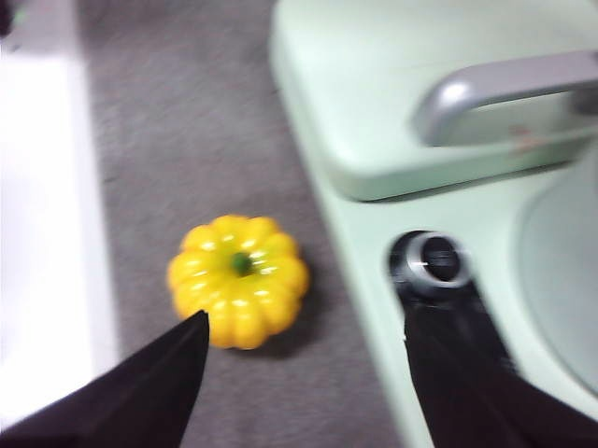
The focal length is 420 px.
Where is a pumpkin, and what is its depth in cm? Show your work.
Location: (238, 279)
Endpoints: (188, 232), (289, 327)
Size in the image = √((289 − 188)² + (327 − 232)²) = 139 px
Real size ≈ 8.2 cm
Distance = focal length × real size ÷ size in the image = 420 × 8.2 ÷ 139 = 24.8 cm
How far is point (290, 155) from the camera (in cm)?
34.0
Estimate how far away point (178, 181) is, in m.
0.319
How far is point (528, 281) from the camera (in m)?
0.237
